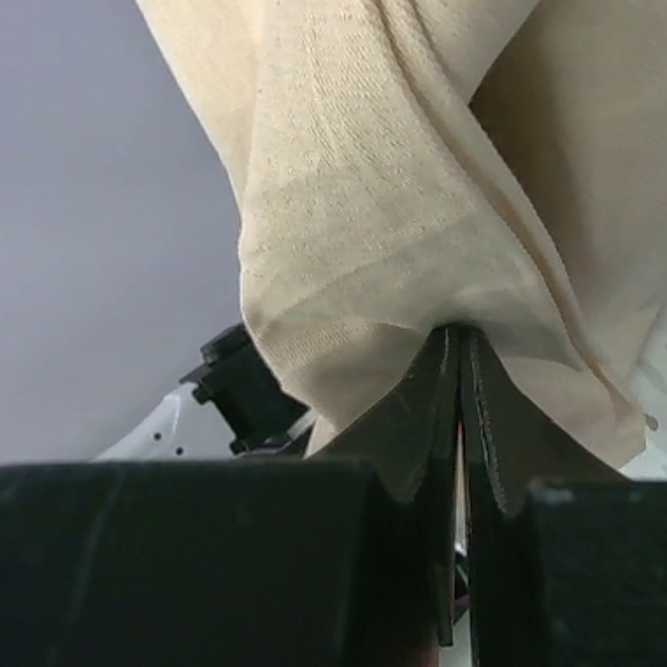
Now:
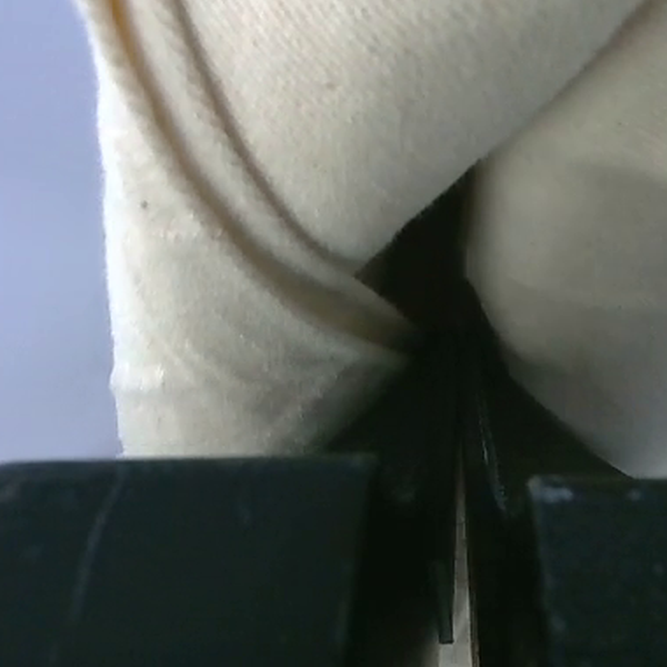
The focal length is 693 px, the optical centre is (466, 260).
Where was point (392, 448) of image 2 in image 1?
on the gripper
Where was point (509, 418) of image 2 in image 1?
on the gripper
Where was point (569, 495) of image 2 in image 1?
on the gripper
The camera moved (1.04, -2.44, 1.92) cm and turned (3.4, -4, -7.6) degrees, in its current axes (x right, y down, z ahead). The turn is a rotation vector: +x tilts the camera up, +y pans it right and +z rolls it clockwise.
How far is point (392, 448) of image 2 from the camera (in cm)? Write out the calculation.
Same point in image 1: it moves with the camera, so can't triangulate
Estimated depth ≈ 8.3 cm
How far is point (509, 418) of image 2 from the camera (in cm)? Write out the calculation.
Same point in image 1: it moves with the camera, so can't triangulate
Estimated depth ≈ 9.2 cm
